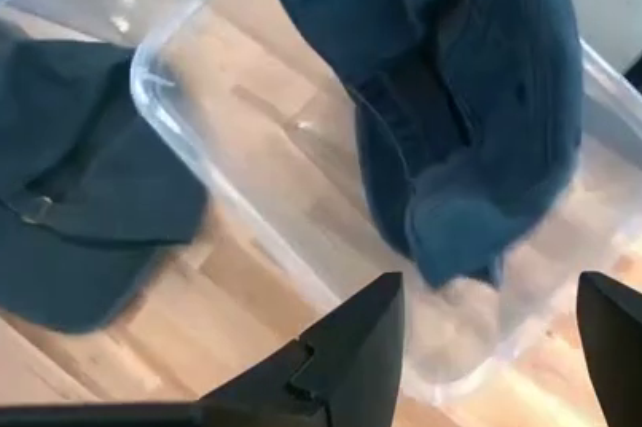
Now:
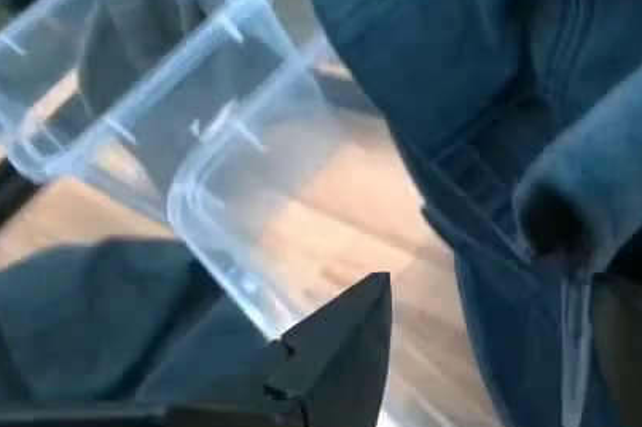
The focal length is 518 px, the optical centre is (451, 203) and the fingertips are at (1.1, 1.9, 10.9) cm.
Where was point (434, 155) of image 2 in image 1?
[354, 80]
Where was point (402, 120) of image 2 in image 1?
[331, 58]
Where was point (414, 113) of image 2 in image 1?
[343, 55]
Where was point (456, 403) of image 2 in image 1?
[343, 212]
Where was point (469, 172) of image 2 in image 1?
[379, 94]
